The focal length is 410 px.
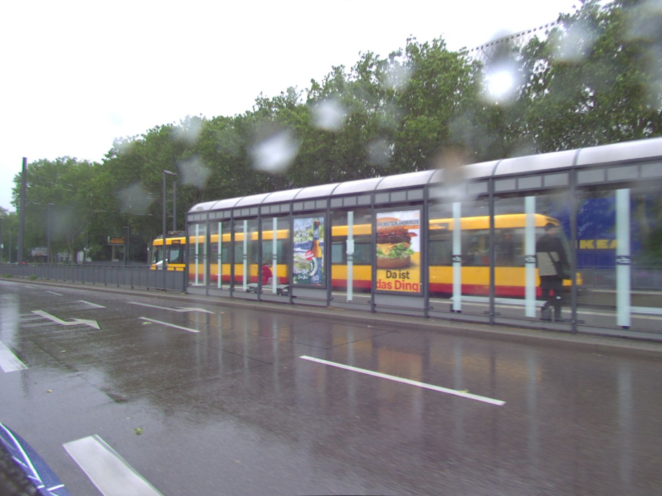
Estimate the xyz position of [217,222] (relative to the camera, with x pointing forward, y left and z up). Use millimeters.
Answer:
(15796, 4275, 917)

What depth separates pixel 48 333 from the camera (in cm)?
861

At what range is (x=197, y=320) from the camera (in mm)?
14419

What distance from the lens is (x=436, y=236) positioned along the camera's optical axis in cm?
840

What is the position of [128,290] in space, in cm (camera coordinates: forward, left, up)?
(1769, 845, -174)

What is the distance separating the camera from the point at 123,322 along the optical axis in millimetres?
9853

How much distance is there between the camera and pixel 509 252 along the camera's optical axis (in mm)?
13730

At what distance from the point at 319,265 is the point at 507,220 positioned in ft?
23.9

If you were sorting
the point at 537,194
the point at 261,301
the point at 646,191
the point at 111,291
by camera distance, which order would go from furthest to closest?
1. the point at 111,291
2. the point at 261,301
3. the point at 537,194
4. the point at 646,191

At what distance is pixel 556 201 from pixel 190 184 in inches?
1730

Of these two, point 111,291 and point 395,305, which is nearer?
point 395,305

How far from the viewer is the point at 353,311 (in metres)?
9.78

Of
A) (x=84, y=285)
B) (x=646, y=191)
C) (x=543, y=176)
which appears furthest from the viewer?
(x=84, y=285)

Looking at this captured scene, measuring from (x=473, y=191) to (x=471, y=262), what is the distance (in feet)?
24.0

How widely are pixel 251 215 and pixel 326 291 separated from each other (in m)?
3.61

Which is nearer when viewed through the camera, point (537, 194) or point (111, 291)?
point (537, 194)

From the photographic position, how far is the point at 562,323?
675 cm

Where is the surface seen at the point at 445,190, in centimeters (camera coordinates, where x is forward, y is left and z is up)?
(820, -231, 113)

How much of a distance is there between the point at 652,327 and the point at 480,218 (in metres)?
7.92

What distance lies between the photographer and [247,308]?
11.4m

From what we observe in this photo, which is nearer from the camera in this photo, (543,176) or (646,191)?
(646,191)

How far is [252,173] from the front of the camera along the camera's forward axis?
48.4m

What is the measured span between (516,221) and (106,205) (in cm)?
6221
